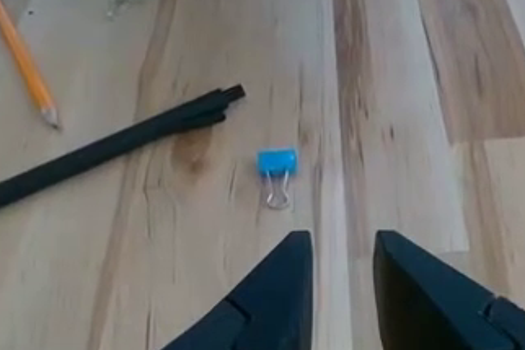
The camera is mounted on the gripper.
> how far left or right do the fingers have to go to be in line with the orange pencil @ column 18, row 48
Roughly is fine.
It's 6 in to the left.
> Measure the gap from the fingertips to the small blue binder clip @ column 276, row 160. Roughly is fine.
4 in from the fingertips.
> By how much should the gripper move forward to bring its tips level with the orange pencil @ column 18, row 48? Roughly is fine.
Around 8 in to go.
